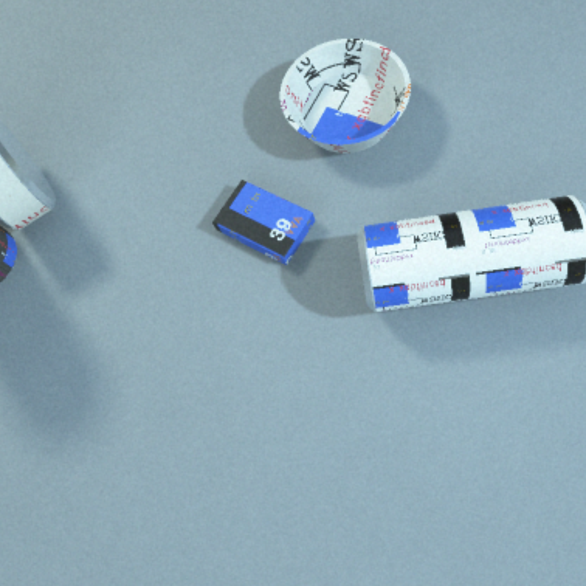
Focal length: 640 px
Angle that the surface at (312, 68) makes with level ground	68°
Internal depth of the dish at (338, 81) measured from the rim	2.2cm
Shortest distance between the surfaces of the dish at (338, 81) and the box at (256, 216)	4.5cm
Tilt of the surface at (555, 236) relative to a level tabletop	16°
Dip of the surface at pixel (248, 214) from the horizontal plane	0°
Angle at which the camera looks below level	67°
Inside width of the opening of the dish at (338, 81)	8.4cm
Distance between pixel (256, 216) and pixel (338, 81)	12.7cm
